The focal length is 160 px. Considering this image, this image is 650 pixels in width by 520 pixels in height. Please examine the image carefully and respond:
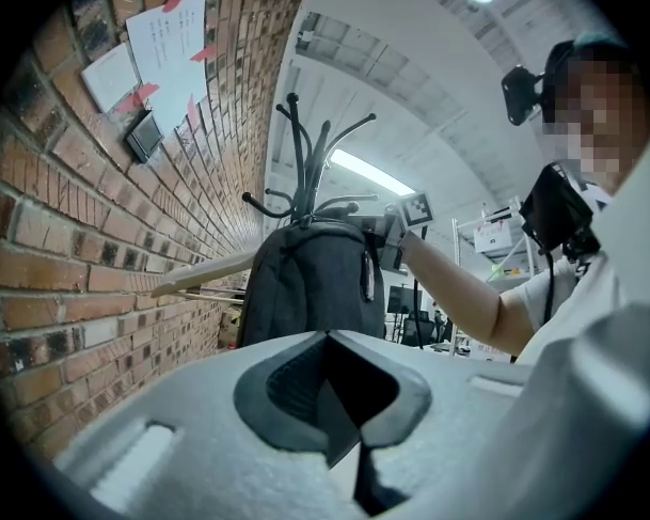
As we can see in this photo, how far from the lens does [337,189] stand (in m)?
2.716

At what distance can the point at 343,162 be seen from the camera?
148.7 cm

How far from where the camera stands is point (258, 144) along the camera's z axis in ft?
3.590

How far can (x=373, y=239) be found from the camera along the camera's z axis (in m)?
0.305

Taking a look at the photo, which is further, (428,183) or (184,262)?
(428,183)

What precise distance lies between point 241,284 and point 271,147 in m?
1.960

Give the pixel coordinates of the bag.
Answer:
(313, 288)

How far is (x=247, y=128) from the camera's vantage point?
2.410 feet

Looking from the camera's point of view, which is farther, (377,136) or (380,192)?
(380,192)

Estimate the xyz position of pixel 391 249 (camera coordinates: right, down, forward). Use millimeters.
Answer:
(125, -20, 291)

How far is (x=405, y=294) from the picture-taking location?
148.21 inches

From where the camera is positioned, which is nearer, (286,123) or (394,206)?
(394,206)

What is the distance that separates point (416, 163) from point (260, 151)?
1.904 m

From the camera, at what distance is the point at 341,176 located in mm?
2366

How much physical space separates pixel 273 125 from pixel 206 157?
1146 millimetres

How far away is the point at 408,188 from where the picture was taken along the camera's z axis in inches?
63.75

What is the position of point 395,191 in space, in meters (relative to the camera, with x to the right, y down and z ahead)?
(0.835, -0.812, 1.727)

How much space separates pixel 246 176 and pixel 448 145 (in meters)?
2.183
